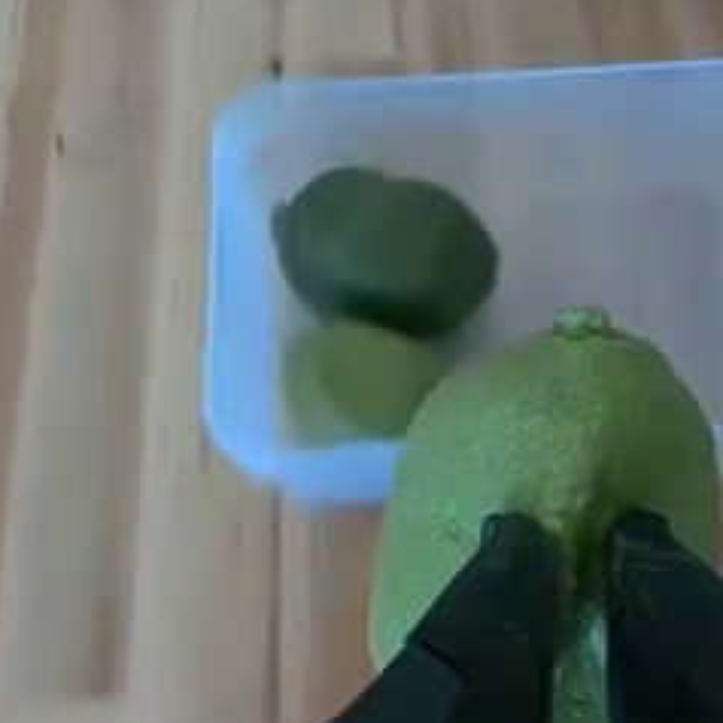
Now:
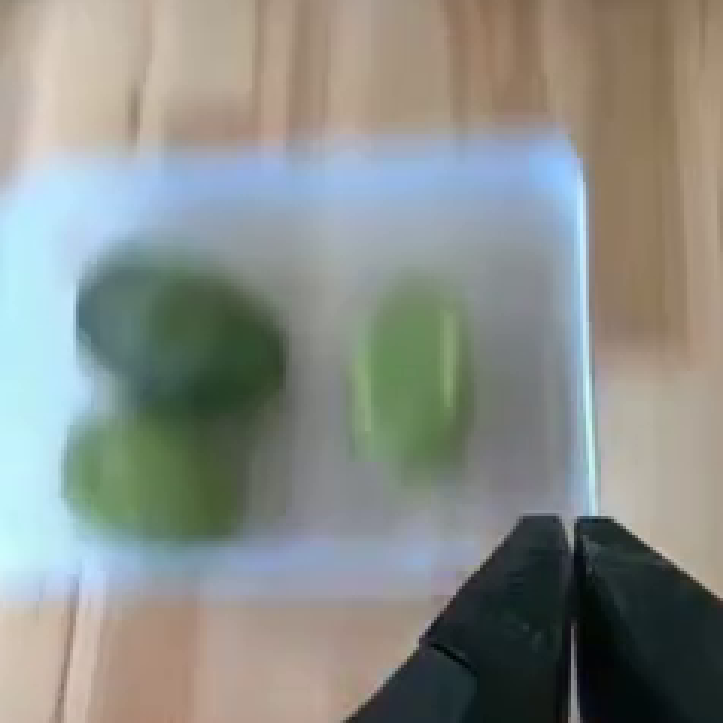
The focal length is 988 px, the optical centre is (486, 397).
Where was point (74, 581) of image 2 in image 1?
[274, 498]
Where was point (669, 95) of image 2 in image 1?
out of view
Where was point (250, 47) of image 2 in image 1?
[383, 3]
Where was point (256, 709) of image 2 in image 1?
hidden
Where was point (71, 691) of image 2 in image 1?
[286, 604]
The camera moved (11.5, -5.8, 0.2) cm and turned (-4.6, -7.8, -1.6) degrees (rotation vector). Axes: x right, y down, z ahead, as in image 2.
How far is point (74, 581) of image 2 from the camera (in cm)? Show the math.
Same point in image 1: (274, 498)
Lens distortion: small
With the camera's turn undone = (274, 498) rotated by (4.6, 7.8, 1.6) degrees = (411, 413)
Shift in x = 411 - 74 = 337 px
Pixels from centre = 411 - 486 = -75 px
Depth = (focal length * move right - pixels from centre * move ahead) / shift = (988 * 11.5 - (-75) * 0.2) / 337 = (11362 - (-15)) / 337 = 11377 / 337 = 33.8 cm
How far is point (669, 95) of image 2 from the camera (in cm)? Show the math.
Same point in image 1: out of view, so can't triangulate
Estimated depth ~ 37.7 cm
